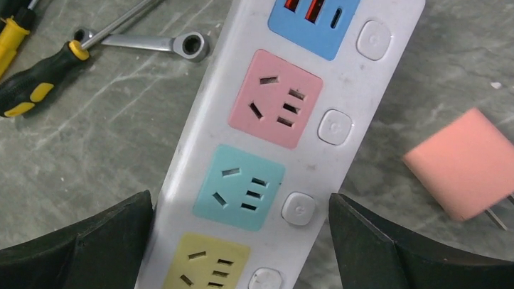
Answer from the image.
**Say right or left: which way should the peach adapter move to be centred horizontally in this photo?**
Left.

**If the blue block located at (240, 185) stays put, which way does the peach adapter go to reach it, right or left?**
Left.

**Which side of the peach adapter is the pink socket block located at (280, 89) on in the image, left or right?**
Left.

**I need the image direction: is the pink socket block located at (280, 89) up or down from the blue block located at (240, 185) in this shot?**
Up.

